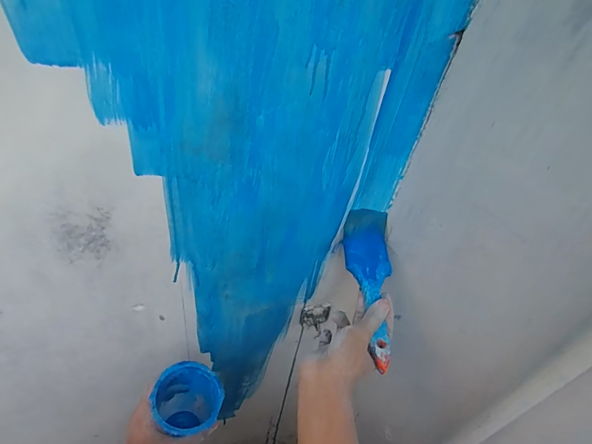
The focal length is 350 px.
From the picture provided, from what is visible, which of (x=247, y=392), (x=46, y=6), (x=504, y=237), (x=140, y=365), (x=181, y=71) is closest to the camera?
(x=46, y=6)

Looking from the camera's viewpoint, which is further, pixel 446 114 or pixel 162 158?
pixel 446 114

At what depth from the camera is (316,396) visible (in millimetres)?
350

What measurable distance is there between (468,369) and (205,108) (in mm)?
374

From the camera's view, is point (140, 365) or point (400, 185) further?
point (140, 365)

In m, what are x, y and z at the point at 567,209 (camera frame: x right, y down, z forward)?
(0.204, -0.009, 0.283)

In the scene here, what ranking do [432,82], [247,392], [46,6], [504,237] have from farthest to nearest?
1. [247,392]
2. [432,82]
3. [504,237]
4. [46,6]

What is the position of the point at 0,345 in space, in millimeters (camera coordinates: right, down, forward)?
(-394, 165, 433)

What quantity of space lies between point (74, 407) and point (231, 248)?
44.8 centimetres

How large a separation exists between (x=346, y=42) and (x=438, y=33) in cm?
9.4

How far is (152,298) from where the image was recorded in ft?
1.533

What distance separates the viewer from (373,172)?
44.3 centimetres

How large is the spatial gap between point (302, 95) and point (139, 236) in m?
0.238

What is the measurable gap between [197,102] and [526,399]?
39.0 centimetres

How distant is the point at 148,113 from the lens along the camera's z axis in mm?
305

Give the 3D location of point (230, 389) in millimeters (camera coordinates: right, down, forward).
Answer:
(-138, 348, 714)

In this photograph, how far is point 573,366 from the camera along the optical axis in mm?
281

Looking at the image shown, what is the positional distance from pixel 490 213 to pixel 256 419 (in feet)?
2.749

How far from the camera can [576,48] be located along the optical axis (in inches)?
10.47

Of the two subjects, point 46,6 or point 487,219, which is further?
point 487,219

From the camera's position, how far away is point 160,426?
42.2cm

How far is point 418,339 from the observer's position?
466mm

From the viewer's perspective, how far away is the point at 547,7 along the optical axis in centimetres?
28.1
